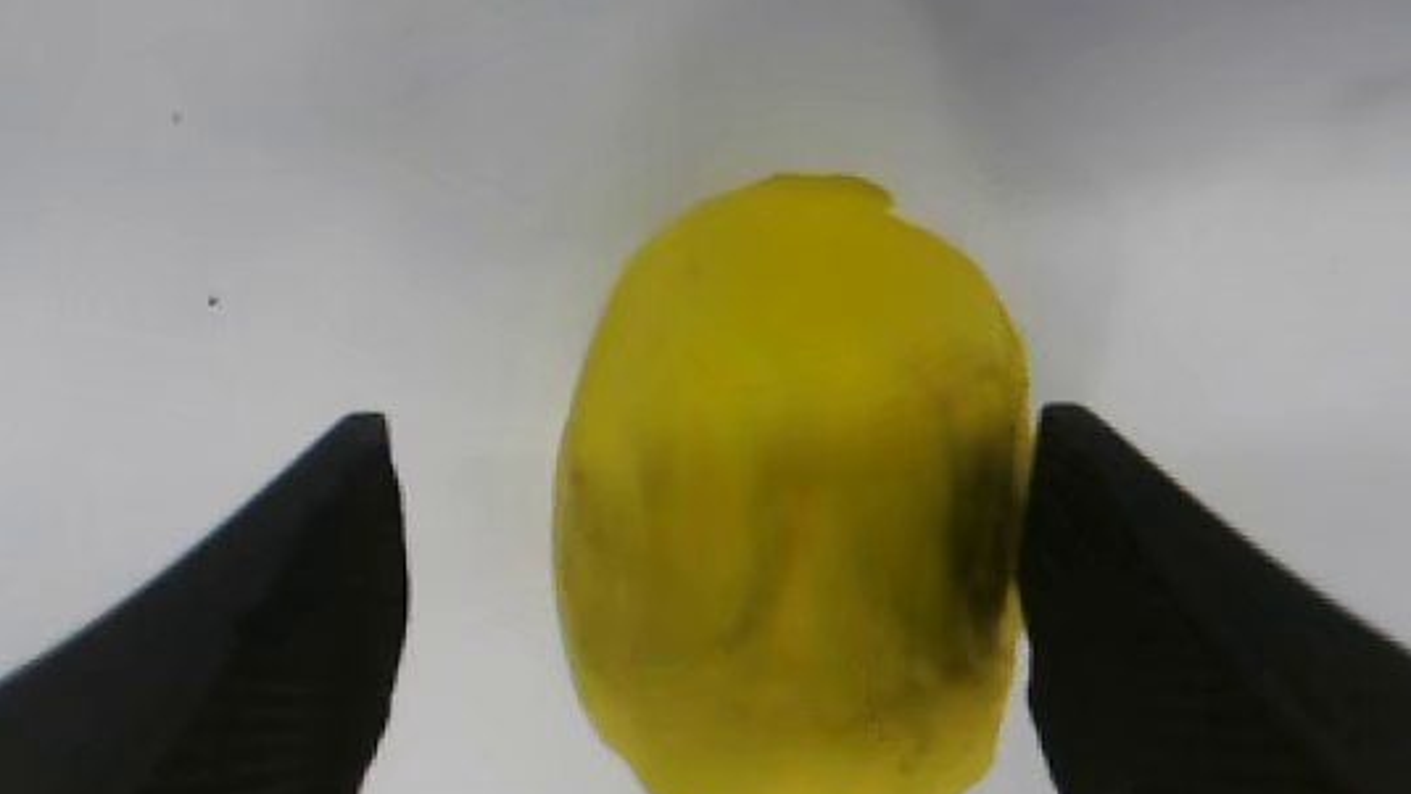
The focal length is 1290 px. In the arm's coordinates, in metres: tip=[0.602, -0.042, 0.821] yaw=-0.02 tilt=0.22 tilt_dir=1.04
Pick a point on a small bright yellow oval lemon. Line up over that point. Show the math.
Small bright yellow oval lemon: at (787, 523)
Where the gripper would land: (707, 497)
Gap right in the image ~ 0.006 m
Gap up in the image ~ 0.001 m
Image right, in the arm's axes = (cos(yaw), sin(yaw)) = (cos(-0.02), sin(-0.02)) = (1.000, -0.020)
Image up, in the arm's axes = (-sin(yaw), cos(yaw)) = (0.020, 1.000)
Move = gap right * image right + gap up * image up = 0.006 * (1.000, -0.020) + 0.001 * (0.020, 1.000) = (0.006, 0.001) m
Goal = tip + move = (0.602, -0.042) + (0.006, 0.001) = (0.608, -0.041) m
Length of the move = sqrt(0.006**2 + 0.001**2) = 0.006 m
Lined up before the move (within 0.02 m)? 0.006 < 0.02, so yes
